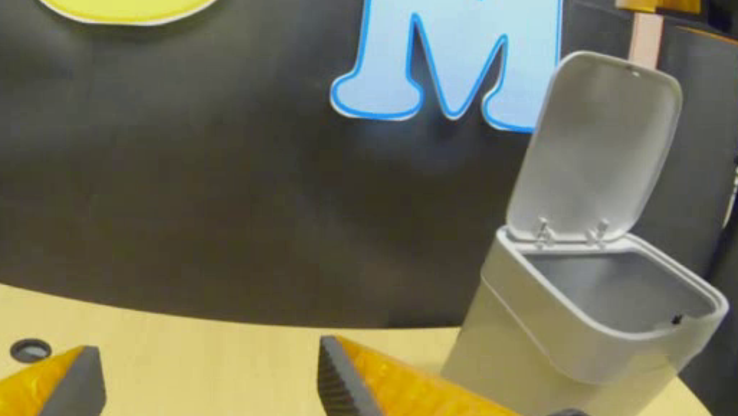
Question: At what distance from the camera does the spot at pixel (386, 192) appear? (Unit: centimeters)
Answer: 62.2

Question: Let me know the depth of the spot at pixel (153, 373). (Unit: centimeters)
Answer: 52.2

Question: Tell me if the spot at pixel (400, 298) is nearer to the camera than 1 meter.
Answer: Yes.

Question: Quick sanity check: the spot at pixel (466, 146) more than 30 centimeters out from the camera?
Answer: Yes.

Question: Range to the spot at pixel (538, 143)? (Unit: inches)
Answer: 16.8

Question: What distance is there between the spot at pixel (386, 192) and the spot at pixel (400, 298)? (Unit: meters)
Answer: 0.198

